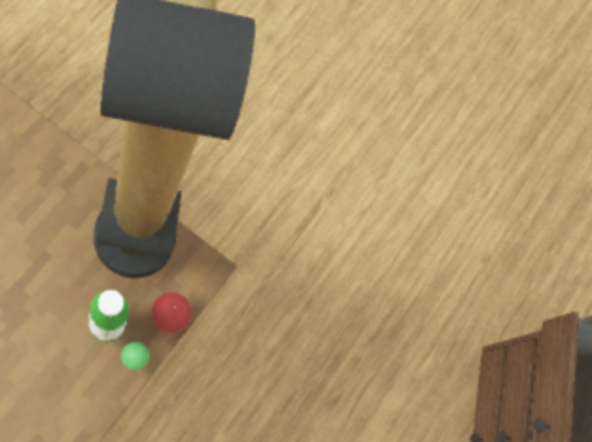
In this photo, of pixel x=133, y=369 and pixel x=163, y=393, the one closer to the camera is pixel x=133, y=369.
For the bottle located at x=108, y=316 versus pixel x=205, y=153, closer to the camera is the bottle located at x=108, y=316.
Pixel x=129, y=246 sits 3.1 ft from the camera.
